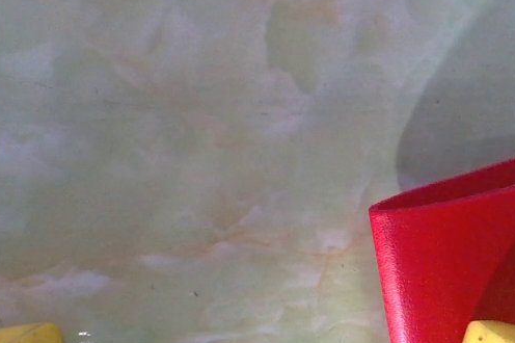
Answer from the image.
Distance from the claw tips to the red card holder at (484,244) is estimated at 5.3 cm.
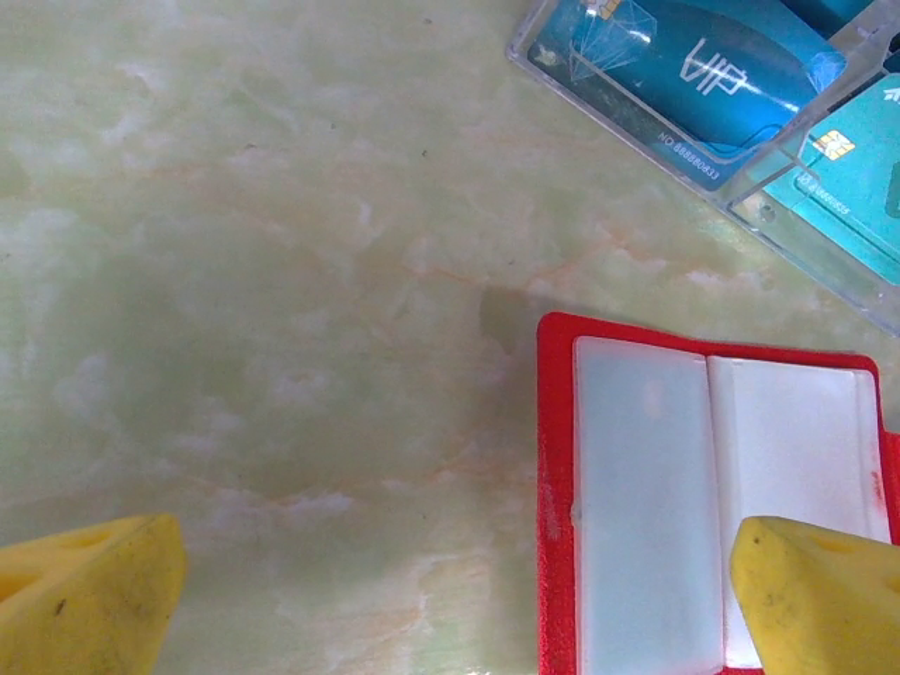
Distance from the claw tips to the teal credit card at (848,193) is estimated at 20.0 cm.
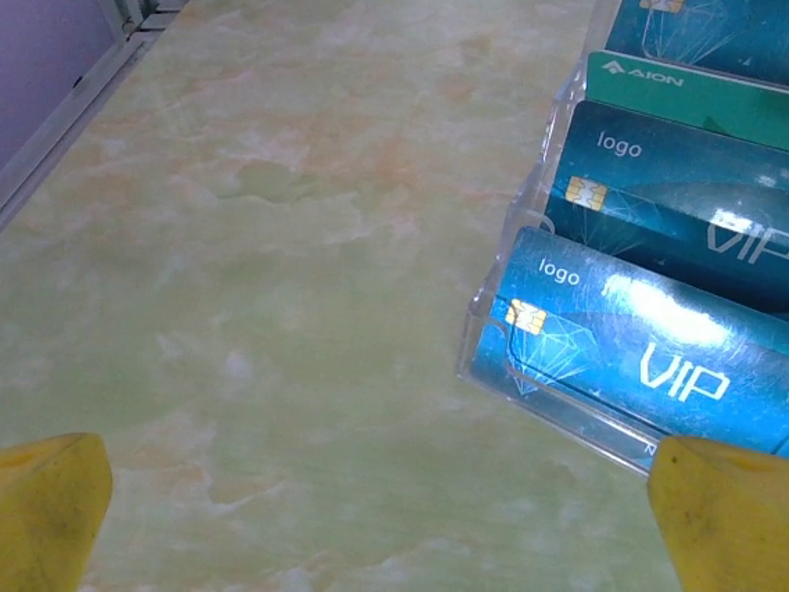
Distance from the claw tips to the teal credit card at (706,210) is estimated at 10.9 cm.
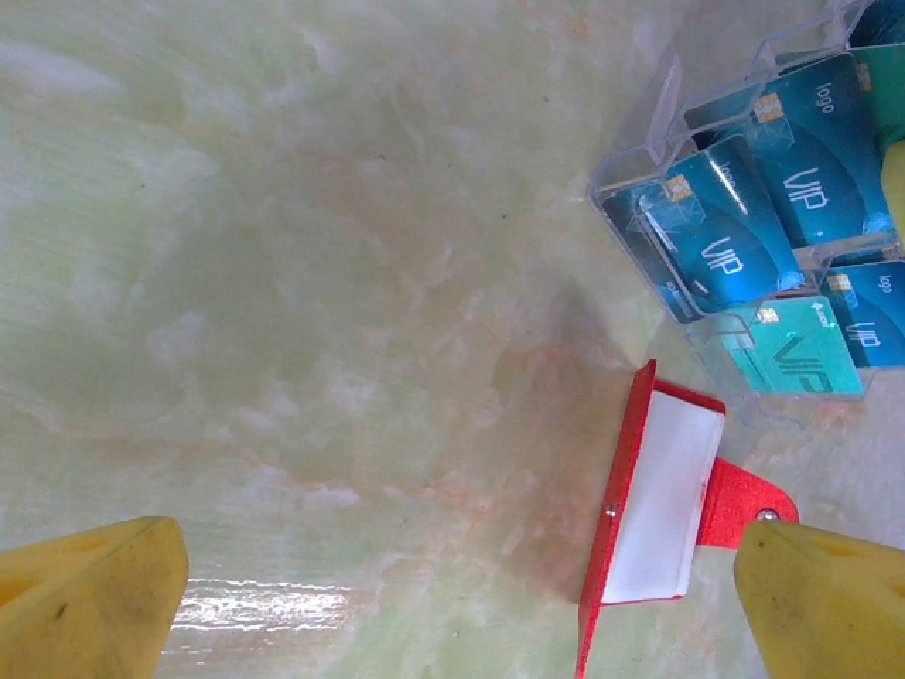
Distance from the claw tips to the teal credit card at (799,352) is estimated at 25.6 cm.
